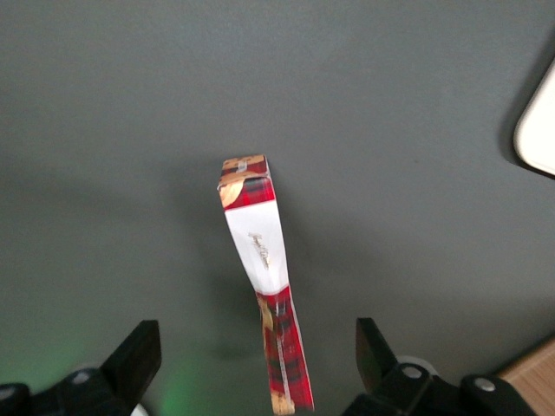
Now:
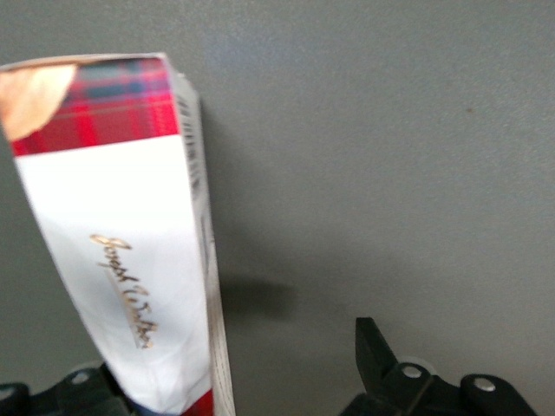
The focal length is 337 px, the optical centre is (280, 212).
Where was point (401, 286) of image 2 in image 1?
[377, 246]
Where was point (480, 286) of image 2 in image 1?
[418, 247]
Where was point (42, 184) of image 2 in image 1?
[252, 213]
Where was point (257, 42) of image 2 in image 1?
[308, 129]
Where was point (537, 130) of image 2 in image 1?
[448, 169]
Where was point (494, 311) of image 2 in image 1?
[426, 260]
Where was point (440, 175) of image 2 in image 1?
[397, 191]
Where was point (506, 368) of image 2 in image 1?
[432, 290]
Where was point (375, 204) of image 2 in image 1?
[364, 205]
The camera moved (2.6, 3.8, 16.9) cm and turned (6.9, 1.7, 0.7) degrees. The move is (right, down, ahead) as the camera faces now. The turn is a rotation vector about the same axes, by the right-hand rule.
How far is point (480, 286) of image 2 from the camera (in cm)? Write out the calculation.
Same point in image 1: (418, 247)
Lens distortion: small
With the camera's turn undone = (418, 247) rotated by (-6.9, -1.7, -0.7) degrees = (410, 286)
Disparity in x = 410 - 480 = -70 px
Pixels from centre = 410 - 280 = 130 px
Depth = (focal length * move right - pixels from centre * move ahead) / disparity = (337 * 2.6 - 130 * 16.9) / (-70) = (876.2 - 2197) / (-70) = -1320.8 / (-70) = 18.9 cm
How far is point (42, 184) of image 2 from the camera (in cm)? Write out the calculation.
Same point in image 1: (252, 213)
Lens distortion: small
With the camera's turn undone = (252, 213) rotated by (-6.9, -1.7, -0.7) degrees = (242, 254)
Disparity in x = 242 - 42 = 200 px
Pixels from centre = 242 - 280 = -38 px
Depth = (focal length * move right - pixels from centre * move ahead) / disparity = (337 * 2.6 - (-38) * 16.9) / 200 = (876.2 - (-642.2)) / 200 = 1518.4 / 200 = 7.6 cm
